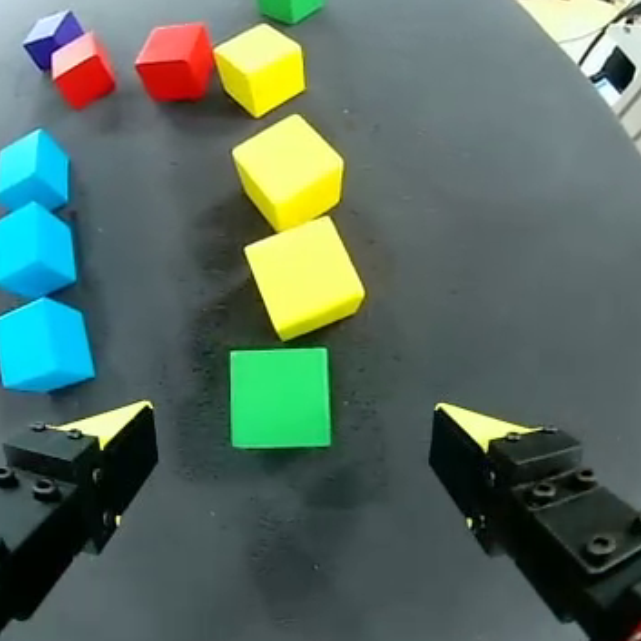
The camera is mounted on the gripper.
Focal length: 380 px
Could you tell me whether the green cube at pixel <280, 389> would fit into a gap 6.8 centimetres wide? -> Yep.
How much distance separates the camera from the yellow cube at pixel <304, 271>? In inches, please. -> Estimated at 4.8 inches.
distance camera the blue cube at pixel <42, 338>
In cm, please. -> Estimated at 11.9 centimetres.
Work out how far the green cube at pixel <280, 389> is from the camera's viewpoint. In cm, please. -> Around 11.1 centimetres.
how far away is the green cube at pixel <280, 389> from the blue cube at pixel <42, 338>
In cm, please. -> ~9.0 centimetres
